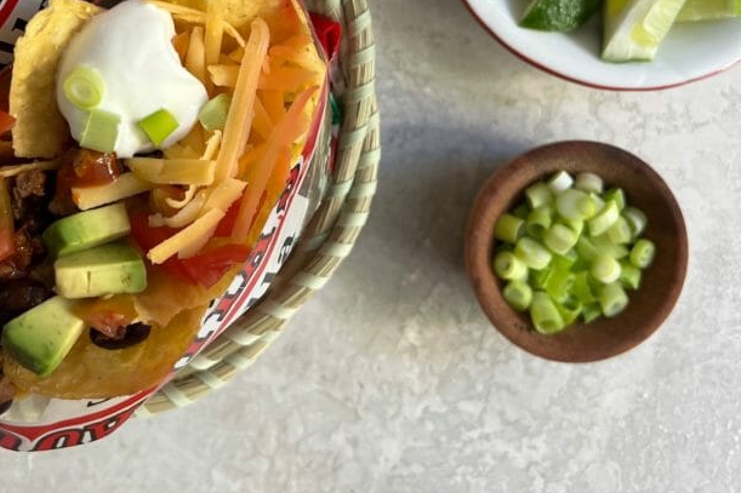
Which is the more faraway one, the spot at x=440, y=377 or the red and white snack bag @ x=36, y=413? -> spot at x=440, y=377
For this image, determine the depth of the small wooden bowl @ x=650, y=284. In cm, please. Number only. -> 50.2
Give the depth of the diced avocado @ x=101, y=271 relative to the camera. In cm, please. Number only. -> 40.9
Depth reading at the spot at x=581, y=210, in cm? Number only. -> 49.5
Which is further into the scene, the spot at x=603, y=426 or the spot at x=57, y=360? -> spot at x=603, y=426
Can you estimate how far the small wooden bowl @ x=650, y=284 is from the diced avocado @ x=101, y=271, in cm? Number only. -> 20.5
